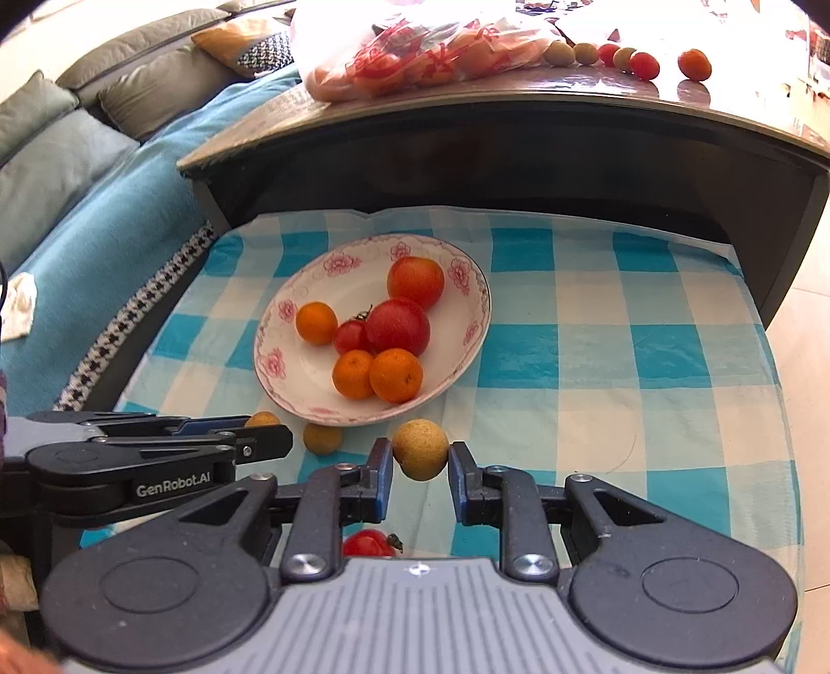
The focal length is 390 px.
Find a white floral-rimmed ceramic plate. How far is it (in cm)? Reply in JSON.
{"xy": [347, 277], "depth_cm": 34.0}
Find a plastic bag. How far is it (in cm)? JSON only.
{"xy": [367, 47], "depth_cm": 22.9}
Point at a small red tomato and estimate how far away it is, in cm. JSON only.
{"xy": [647, 71], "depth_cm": 21.1}
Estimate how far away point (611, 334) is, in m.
0.259
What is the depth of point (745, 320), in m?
0.224
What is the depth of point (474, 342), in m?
0.250
